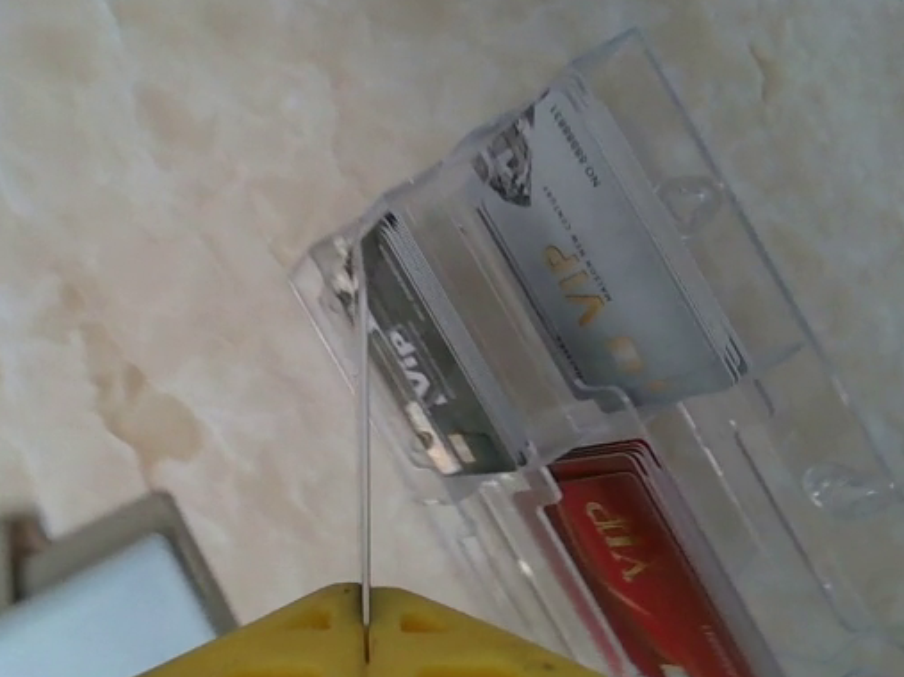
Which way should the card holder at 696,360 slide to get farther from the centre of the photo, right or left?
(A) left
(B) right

(B) right

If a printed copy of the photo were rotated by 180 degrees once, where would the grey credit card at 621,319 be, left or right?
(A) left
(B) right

(A) left

